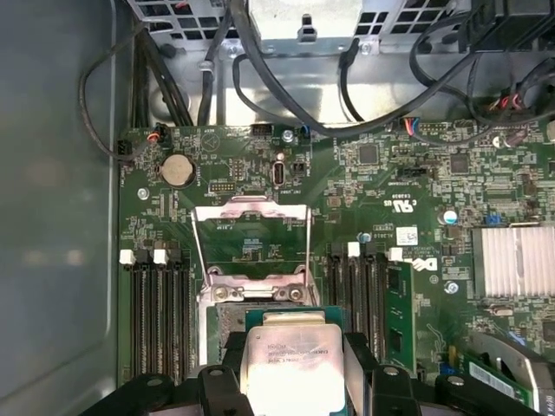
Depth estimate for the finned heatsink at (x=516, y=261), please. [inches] 8.0 in.
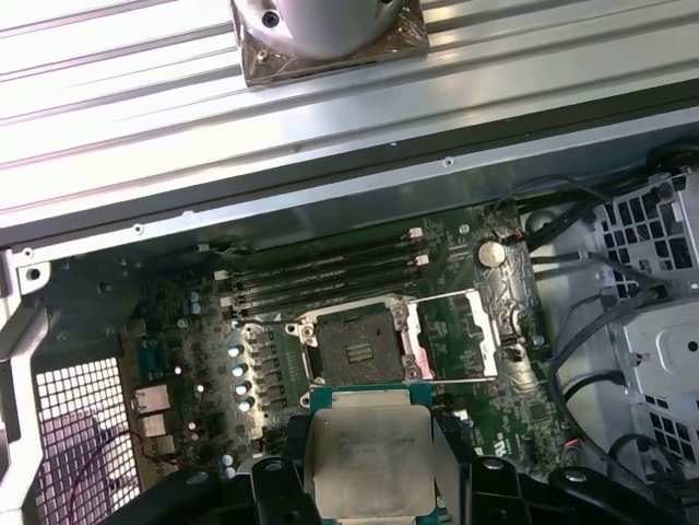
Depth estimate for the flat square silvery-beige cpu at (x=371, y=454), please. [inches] 6.0 in.
